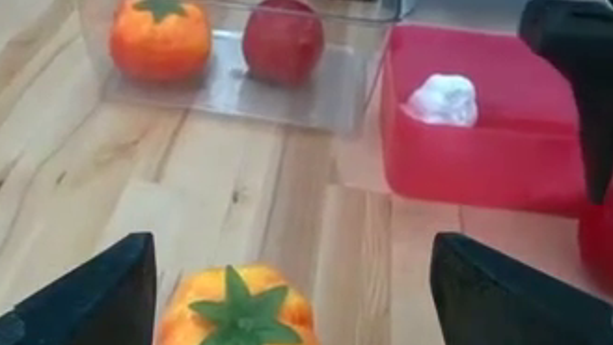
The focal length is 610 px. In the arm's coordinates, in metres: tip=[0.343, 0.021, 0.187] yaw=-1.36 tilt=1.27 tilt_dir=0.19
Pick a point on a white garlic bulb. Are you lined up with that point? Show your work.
White garlic bulb: at (440, 99)
Spot straight below the gripper: below the picture
Error right in the picture ≈ 0.135 m
Error up in the picture ≈ 0.274 m
Picture right, in the arm's axes = (cos(yaw), sin(yaw)) = (cos(-1.36), sin(-1.36)) = (0.209, -0.978)
Picture up, in the arm's axes = (-sin(yaw), cos(yaw)) = (0.978, 0.209)
Move = error right × picture right + error up × picture up = 0.135 × (0.209, -0.978) + 0.274 × (0.978, 0.209) = (0.296, -0.075) m
New position = tip + move = (0.343, 0.021) + (0.296, -0.075) = (0.639, -0.054) m
Distance to move = √(0.296² + (-0.075)²) = 0.305 m
Lined up (within 0.02 m)? 0.305 ≥ 0.02, so no
